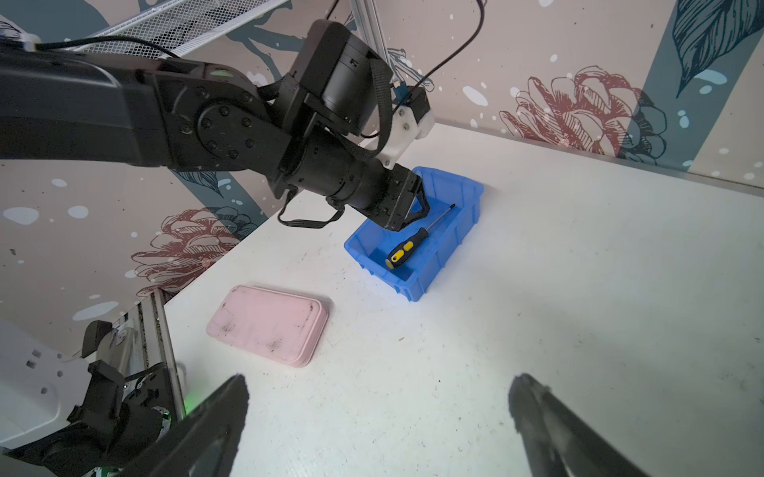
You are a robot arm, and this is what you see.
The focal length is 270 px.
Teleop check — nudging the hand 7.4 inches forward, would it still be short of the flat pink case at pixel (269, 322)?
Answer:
Yes
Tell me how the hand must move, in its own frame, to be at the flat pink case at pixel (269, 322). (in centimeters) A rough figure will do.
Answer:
Left 17 centimeters, then down 21 centimeters, then forward 25 centimeters
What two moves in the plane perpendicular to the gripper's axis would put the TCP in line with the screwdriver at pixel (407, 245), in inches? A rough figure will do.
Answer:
Right 2 inches, then down 5 inches
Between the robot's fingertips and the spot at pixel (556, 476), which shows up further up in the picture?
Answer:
The robot's fingertips
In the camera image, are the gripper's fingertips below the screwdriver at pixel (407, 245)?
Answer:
Yes
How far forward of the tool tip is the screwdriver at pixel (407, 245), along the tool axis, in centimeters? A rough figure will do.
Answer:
30 centimeters
